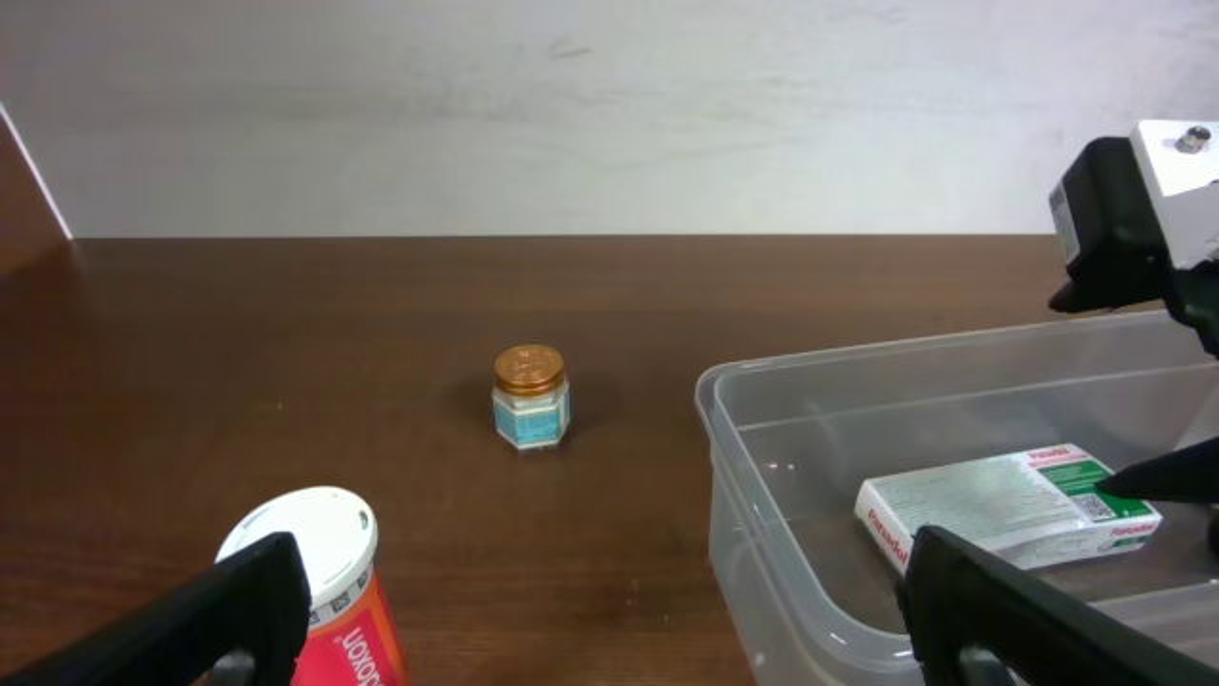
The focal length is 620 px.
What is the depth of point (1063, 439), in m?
0.34
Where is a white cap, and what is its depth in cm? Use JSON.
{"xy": [324, 513], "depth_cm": 16.3}
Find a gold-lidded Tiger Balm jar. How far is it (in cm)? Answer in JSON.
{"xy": [530, 393], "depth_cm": 34.0}
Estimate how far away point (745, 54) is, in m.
0.53
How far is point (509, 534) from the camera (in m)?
0.31
